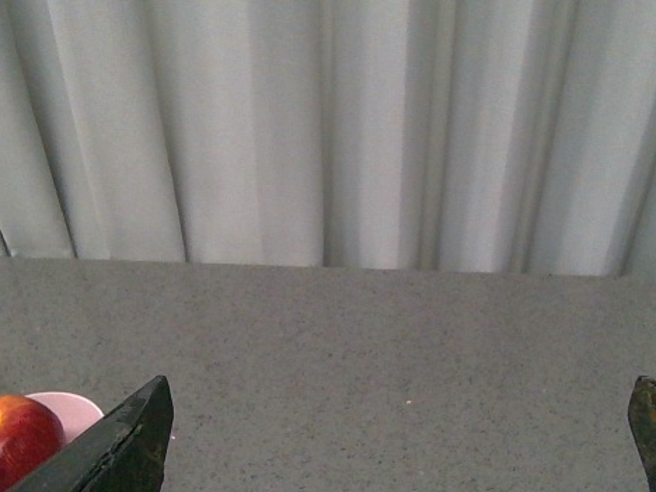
Q1. am i right that point (498, 452) is further from camera than point (388, 166)
(Y/N)
A1. N

Q2. how far away is point (278, 80) from the camera in this shot
A2. Roughly 594 mm

Q3. I want to know how far point (426, 143) is from the camera.
A3. Roughly 651 mm

Q4. Distance of point (426, 143) relative to point (498, 452)?
A4. Roughly 355 mm

Q5. Determine whether point (566, 147) is positioned at a distance of less than 520 mm from the camera. (Y/N)
A5. N

